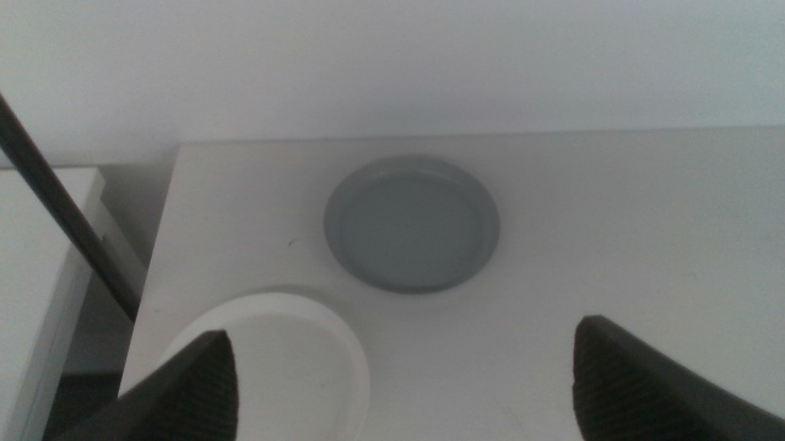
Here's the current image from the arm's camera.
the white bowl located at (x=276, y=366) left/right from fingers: 11 cm to the left
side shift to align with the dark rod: 26 cm to the left
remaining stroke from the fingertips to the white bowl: 32 cm
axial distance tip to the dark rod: 31 cm
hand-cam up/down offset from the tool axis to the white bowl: 23 cm down
